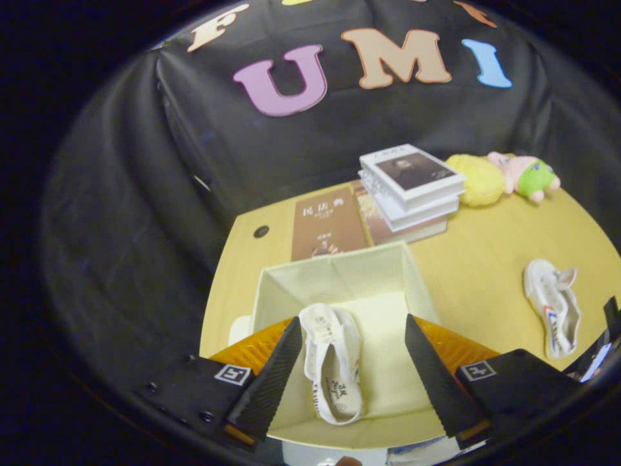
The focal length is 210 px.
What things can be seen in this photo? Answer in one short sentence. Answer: There are two white shoes, an open box, books, soft toys, colorful letters on a black cloth, a table and a two-fingered gripper.
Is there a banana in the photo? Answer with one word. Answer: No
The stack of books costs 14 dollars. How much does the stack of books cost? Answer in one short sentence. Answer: The stack of books costs 14 dollars.
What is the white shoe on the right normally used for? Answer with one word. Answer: Walking
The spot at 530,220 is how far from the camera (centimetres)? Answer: Approx. 31.0 cm
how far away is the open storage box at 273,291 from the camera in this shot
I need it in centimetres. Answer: Approx. 27.9 cm
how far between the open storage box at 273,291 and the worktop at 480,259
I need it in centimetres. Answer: Approx. 39.4 cm
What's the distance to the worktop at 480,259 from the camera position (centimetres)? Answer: Approx. 32.2 cm
